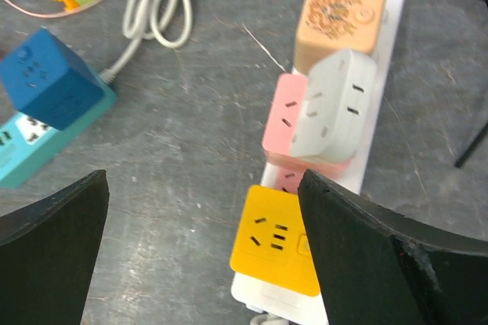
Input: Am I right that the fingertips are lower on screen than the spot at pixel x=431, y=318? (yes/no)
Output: No.
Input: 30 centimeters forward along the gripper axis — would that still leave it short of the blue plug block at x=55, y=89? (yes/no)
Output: no
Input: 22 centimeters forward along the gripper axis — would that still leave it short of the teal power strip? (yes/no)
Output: no
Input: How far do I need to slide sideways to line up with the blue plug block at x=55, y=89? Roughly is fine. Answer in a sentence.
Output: The lateral move that lines the hand up with the blue plug block at x=55, y=89 is 13 centimeters left.
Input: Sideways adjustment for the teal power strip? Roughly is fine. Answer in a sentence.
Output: The TCP must translate sideways to align with the teal power strip, by 19 centimeters left.
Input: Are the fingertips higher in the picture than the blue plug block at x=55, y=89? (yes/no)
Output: No.
